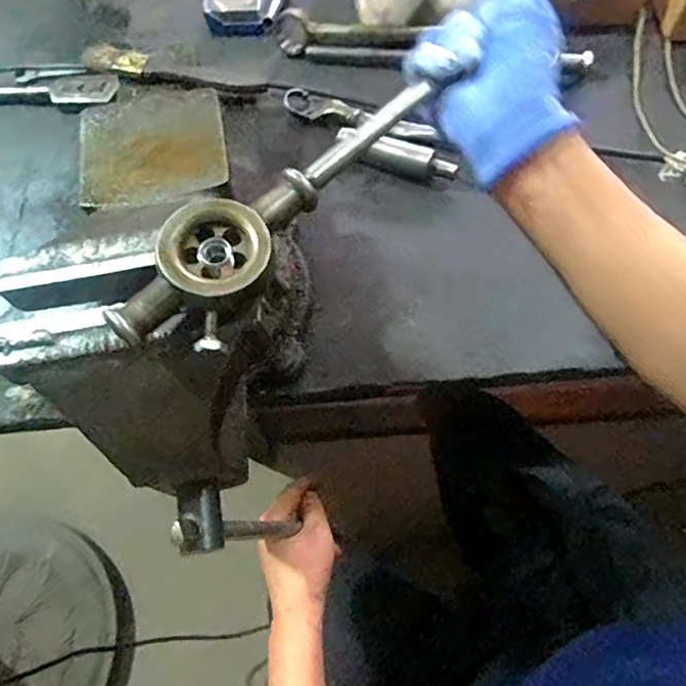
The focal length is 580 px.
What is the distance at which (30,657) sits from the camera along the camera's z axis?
913 millimetres

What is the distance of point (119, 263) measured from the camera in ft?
1.092

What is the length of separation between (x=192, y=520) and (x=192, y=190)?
227 millimetres

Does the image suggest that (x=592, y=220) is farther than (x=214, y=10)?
No

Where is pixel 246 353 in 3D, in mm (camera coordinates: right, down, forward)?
(-57, 6, 344)

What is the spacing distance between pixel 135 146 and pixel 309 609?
377mm

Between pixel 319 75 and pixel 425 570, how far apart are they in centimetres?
56.9

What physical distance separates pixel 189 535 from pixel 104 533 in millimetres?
818

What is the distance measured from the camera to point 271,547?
18.82 inches

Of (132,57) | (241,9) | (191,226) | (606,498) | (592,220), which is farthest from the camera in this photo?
(241,9)

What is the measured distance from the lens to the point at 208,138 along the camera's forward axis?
43.3 cm

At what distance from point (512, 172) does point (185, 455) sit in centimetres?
25.9

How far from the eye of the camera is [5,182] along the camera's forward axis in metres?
0.616

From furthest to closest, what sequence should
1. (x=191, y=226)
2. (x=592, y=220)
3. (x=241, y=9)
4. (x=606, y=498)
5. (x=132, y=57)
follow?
1. (x=241, y=9)
2. (x=606, y=498)
3. (x=132, y=57)
4. (x=592, y=220)
5. (x=191, y=226)

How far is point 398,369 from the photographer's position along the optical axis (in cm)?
50.9

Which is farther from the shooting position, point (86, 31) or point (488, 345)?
point (86, 31)

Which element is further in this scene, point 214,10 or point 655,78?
point 214,10

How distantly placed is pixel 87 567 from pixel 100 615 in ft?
0.289

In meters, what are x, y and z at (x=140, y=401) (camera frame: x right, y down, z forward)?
(-0.113, 0.033, 0.326)

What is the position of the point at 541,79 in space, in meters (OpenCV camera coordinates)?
(0.115, -0.152, 0.337)

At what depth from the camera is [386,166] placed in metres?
0.592

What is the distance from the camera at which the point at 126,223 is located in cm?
35.3

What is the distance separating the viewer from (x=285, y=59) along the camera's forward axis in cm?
67.1
